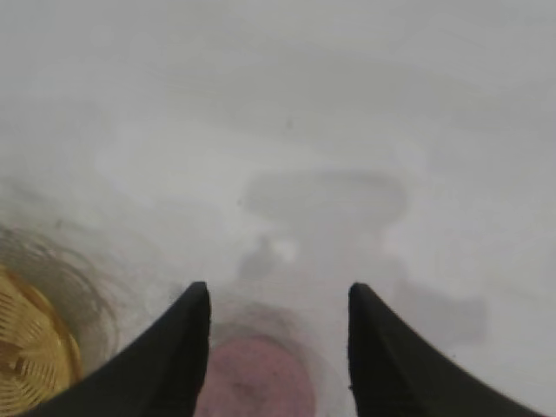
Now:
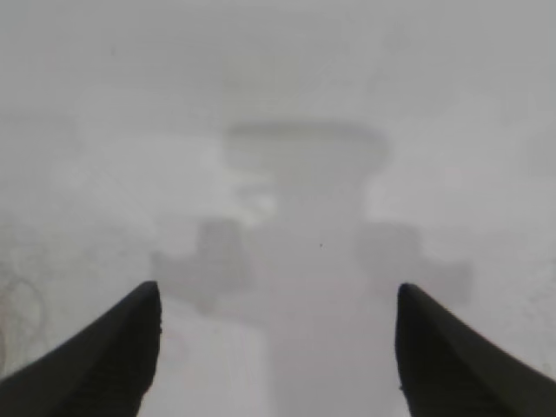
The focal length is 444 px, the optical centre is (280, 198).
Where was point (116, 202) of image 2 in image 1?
[258, 261]
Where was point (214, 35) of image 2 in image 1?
[388, 125]
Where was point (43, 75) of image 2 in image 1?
[217, 126]
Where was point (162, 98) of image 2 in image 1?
[324, 173]
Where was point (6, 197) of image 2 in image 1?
[154, 231]
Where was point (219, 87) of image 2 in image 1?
[383, 174]
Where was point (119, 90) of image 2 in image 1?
[286, 156]
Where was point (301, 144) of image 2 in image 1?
[453, 248]
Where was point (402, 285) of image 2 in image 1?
on the gripper
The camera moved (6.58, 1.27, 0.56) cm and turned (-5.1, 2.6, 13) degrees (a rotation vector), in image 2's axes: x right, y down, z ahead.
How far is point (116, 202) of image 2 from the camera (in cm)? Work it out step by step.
Same point in image 1: (258, 261)
Lens distortion: small
Without the rotation = (258, 261) rotated by (5.1, -2.6, -13) degrees = (248, 227)
Disparity in x = 248 - 116 = 132 px
Pixels from centre = 248 - 280 = -32 px
Depth = (focal length · move right - pixels from centre · move ahead) / disparity = (444 · 6.58 - (-32) · 0.56) / 132 = (2921.52 - (-17.92)) / 132 = 2939.44 / 132 = 22.3 cm
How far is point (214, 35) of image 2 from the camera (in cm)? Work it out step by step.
Same point in image 1: (388, 125)
Lens distortion: small
Without the rotation = (388, 125) rotated by (5.1, -2.6, -13) degrees = (345, 64)
Disparity in x = 345 - 214 = 131 px
Pixels from centre = 345 - 280 = 65 px
Depth = (focal length · move right - pixels from centre · move ahead) / disparity = (444 · 6.58 - 65 · 0.56) / 131 = (2921.52 - 36.4) / 131 = 2885.12 / 131 = 22.0 cm
